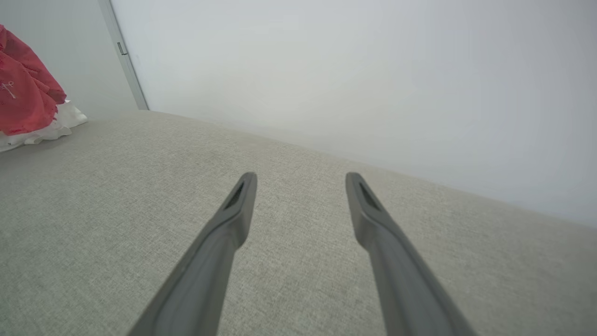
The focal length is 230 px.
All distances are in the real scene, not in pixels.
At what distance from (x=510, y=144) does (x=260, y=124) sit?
509 mm

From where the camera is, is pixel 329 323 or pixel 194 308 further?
pixel 329 323

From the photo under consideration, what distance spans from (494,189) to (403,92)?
0.250 meters

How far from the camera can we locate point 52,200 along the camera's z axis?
24.5 centimetres

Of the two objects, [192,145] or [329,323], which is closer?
[329,323]

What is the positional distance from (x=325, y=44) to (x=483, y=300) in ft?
1.413

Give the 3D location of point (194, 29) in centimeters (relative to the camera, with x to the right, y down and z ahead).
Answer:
(-25.1, -33.0, 54.3)

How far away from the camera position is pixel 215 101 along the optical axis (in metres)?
0.627

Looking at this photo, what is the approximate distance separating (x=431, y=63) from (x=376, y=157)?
7.80 inches

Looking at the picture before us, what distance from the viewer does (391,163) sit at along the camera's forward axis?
0.476 metres

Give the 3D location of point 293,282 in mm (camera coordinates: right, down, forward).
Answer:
(-3, 92, 176)

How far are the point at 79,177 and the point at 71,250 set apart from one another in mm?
133

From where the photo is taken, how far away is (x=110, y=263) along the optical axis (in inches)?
7.28

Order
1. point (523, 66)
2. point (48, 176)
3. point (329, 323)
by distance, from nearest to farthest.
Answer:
point (329, 323) → point (48, 176) → point (523, 66)

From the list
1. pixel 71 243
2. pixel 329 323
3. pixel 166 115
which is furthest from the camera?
pixel 166 115

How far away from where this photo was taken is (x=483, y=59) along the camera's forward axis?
0.334 meters

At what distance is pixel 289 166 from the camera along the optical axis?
31.7cm

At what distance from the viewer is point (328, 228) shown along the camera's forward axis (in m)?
0.223

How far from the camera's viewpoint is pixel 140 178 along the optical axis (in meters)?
0.280

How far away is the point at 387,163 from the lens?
18.92 inches

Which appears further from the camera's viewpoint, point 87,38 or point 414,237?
point 87,38

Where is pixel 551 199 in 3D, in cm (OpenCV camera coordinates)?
(44.7, 6.0, 37.7)

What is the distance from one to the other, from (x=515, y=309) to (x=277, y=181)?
0.243 meters
